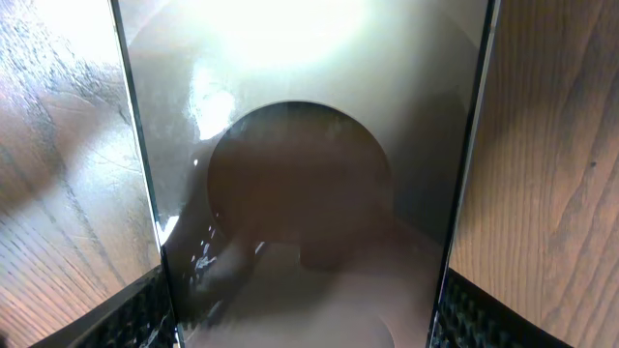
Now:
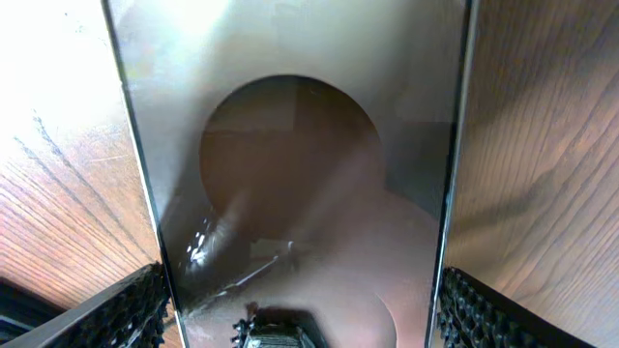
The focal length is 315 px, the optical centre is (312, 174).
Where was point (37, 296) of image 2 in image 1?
out of view
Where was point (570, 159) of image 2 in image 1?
[570, 298]
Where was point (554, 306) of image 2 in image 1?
out of view
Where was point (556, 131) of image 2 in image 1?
[550, 280]
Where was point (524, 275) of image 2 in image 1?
out of view
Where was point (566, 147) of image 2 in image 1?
[563, 290]
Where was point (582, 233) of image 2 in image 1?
out of view
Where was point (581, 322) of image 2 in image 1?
out of view
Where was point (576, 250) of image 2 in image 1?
out of view
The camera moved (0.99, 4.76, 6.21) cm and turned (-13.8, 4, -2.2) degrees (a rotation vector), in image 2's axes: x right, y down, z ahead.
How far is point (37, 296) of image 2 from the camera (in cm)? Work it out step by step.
Match in image 1: out of view, so can't triangulate
Depth by eye ≈ 25.6 cm
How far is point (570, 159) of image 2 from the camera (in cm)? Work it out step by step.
Match in image 1: (570, 298)
Lens distortion: small
With the camera's turn undone = (570, 298) rotated by (13.8, -4, 2.2) degrees = (518, 221)
Disparity in y = 221 - 159 = 62 px
Pixels from centre = 221 - 174 = 47 px
Depth = (focal length * move down - pixels from centre * move ahead) / disparity = (315 * 4.76 - 47 * 6.21) / 62 = (1499.4 - 291.87) / 62 = 1207.53 / 62 = 19.5 cm
